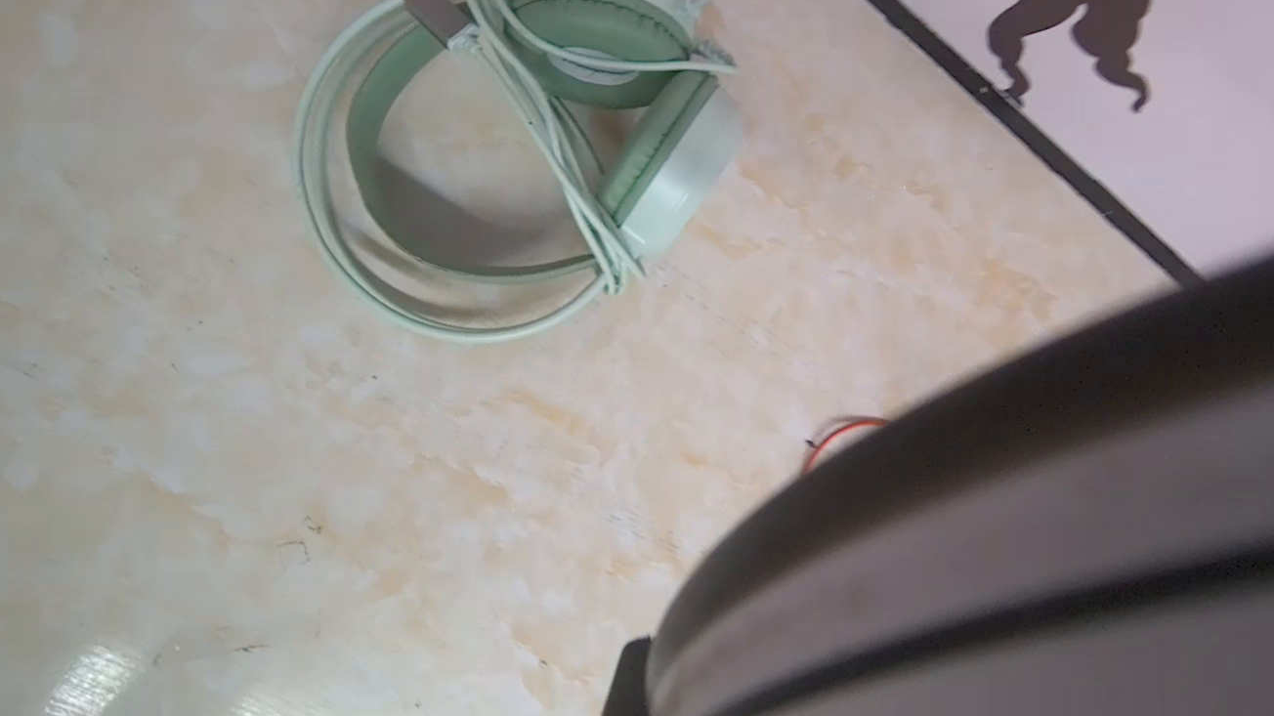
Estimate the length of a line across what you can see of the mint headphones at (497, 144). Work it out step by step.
Actual span ≈ 22.5 cm
Endpoints: (325, 255), (697, 17)
Span in the image = √((697 - 325)² + (255 - 17)²) = 442 px
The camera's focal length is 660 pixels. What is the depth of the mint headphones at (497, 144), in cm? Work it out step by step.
Distance = focal length × actual span / span in the image = 660 × 22.5 / 442 = 33.6 cm
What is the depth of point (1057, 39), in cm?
50.0
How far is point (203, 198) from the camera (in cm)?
32.9
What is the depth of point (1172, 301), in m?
0.065
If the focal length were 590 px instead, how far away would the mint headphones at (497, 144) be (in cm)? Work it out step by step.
Distance = focal length × actual span / span in the image = 590 × 22.5 / 442 = 30.0 cm
